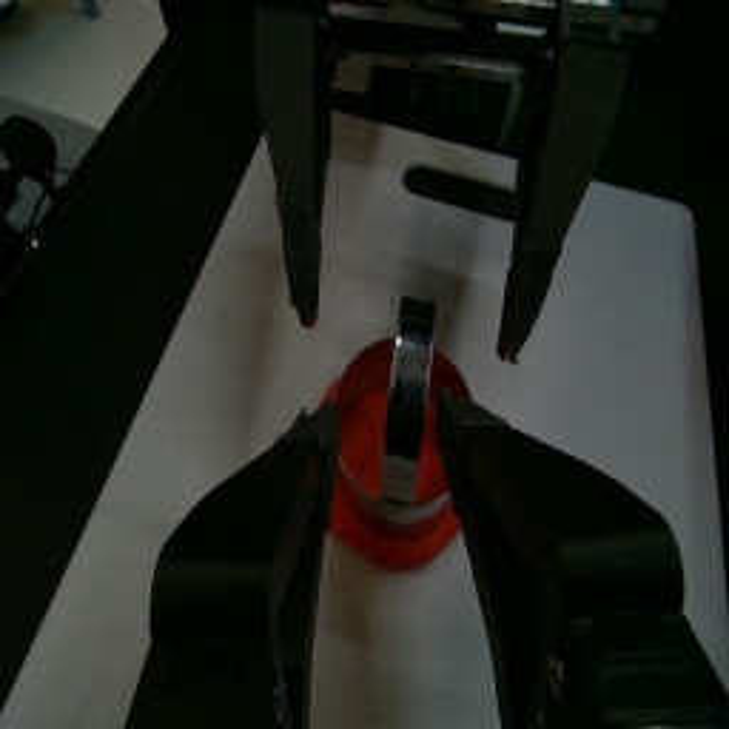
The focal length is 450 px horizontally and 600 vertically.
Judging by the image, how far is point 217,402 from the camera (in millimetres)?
233

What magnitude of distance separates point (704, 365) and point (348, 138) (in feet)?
0.814

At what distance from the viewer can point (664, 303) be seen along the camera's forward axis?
0.268 meters

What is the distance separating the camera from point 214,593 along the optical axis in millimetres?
70

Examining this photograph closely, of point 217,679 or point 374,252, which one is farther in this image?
point 374,252

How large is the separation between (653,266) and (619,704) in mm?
274

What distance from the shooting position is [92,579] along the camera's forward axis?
0.196 meters

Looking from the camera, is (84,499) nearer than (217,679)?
No

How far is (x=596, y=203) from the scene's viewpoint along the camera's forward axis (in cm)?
30.0

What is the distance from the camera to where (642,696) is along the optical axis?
0.208 feet

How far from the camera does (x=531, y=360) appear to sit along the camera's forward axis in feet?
0.817

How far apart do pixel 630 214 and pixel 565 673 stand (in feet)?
0.956

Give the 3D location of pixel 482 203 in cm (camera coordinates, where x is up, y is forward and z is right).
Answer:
(8.1, 29.7, 7.9)

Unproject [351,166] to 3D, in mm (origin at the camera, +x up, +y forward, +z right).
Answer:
(103, 308, -9)

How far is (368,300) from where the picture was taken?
262 mm

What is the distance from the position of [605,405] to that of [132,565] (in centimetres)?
24.3

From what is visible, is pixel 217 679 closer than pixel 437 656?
Yes
